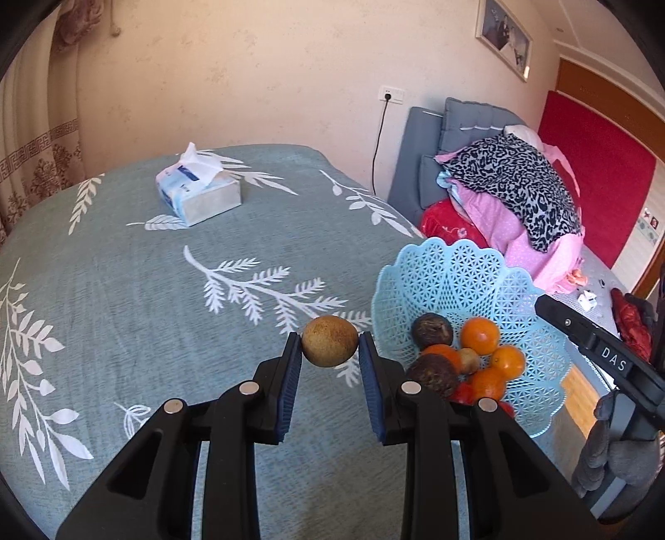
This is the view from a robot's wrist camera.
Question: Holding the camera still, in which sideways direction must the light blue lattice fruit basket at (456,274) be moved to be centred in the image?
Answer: left

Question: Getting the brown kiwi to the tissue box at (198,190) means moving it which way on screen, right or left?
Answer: left

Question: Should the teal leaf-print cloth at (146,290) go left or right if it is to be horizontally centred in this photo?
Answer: right

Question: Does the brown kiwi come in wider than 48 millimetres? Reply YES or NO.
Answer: NO

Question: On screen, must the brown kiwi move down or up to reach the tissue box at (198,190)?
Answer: up

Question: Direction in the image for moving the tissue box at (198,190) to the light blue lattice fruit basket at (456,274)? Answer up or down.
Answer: down

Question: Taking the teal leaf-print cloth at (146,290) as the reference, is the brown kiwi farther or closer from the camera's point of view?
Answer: closer

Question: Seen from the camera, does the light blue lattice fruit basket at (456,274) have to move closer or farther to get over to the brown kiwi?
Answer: closer

